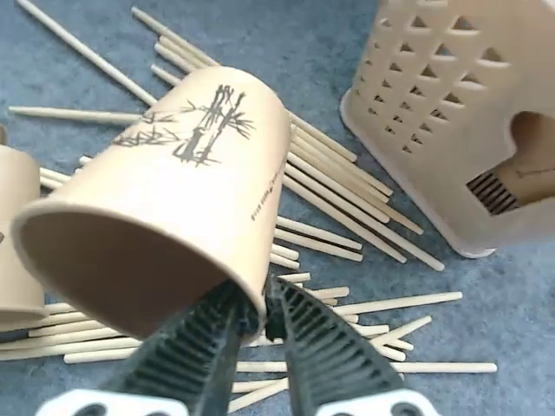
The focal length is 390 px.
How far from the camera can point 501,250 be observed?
10.19 inches

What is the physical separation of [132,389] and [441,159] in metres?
0.186

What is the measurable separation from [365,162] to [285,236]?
0.075 meters

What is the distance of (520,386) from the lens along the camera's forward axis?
240 millimetres

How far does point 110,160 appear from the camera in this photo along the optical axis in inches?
4.23

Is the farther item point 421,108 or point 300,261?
point 300,261

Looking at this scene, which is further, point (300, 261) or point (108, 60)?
point (108, 60)

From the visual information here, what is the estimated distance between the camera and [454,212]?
23.7cm

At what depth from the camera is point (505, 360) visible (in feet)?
0.797

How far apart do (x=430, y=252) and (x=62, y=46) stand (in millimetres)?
291

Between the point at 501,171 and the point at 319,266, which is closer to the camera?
the point at 501,171

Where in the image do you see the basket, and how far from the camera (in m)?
(452,103), 0.176 m

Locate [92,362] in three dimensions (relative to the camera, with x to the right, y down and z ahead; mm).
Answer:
(-117, 92, 234)

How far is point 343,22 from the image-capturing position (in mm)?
291

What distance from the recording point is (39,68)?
0.893 feet

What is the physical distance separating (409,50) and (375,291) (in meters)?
0.143

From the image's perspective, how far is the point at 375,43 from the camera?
0.195m

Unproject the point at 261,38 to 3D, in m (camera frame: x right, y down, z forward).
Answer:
(-0.019, -0.124, 0.285)
